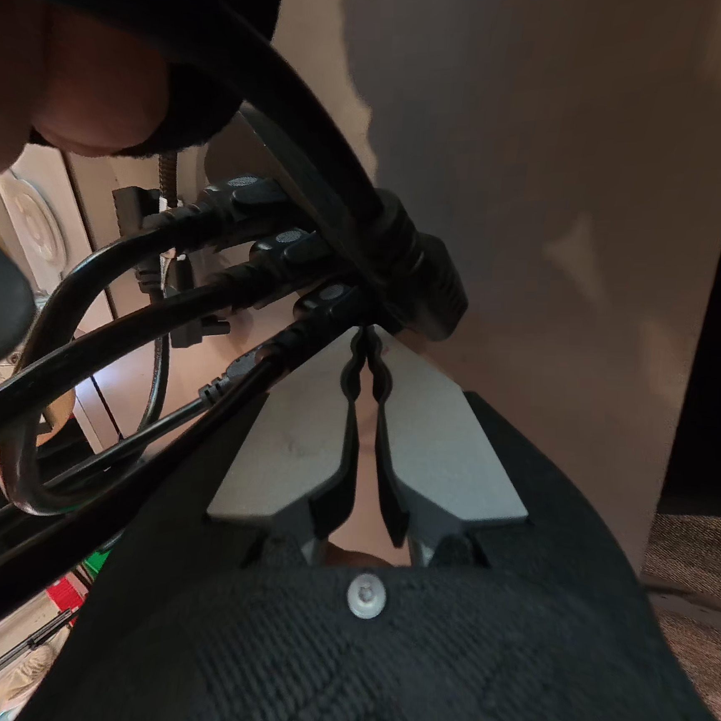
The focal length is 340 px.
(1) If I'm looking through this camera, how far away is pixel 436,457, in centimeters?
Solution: 7.6 cm.
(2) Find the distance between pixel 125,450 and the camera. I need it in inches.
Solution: 4.7 in.
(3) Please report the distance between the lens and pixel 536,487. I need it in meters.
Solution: 0.069 m.
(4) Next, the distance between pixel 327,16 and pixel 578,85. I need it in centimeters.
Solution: 10.2 cm.
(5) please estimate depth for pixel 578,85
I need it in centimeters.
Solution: 10.4 cm.
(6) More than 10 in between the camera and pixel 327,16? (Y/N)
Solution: N.
